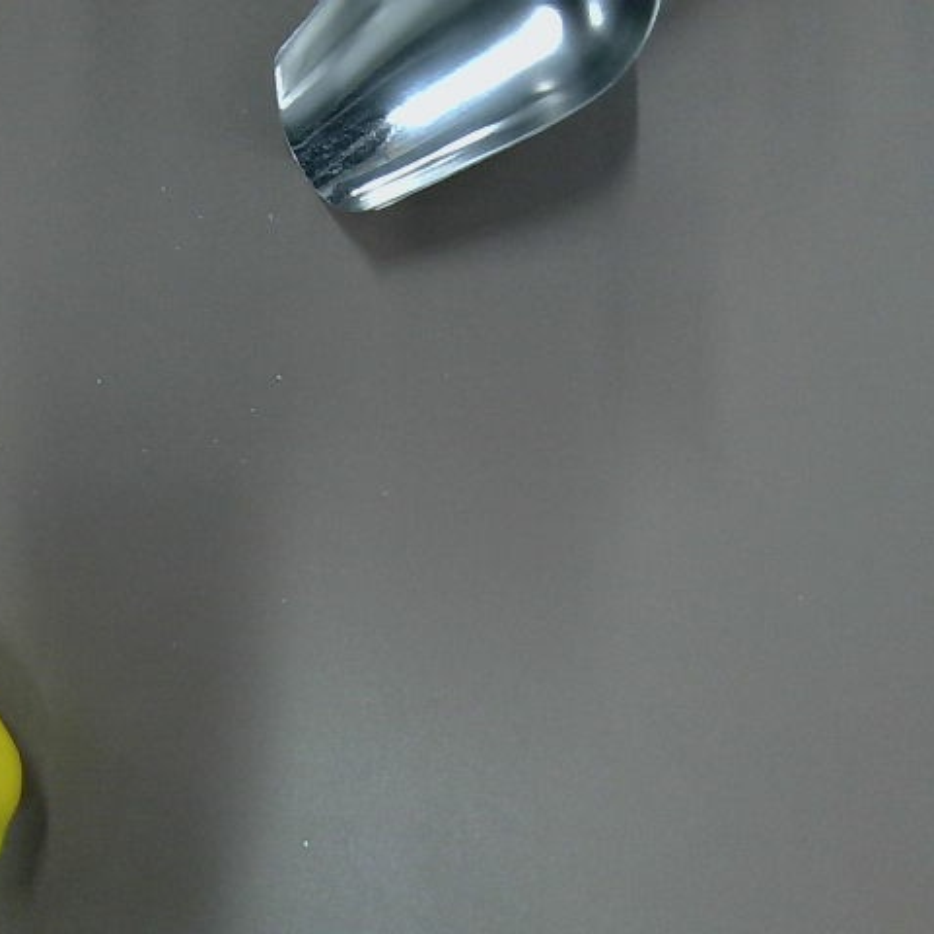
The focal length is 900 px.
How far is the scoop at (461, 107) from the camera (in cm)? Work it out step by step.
Physical size ≈ 11.3 cm
Opposite edges: (277, 107), (586, 107)
Size in the image = 586 − 277 = 309 px
Distance from the camera = focal length × physical size / size in the image = 900 × 11.3 / 309 = 32.9 cm
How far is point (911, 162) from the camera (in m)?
0.342
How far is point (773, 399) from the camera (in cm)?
34.3
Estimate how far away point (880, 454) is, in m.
0.341
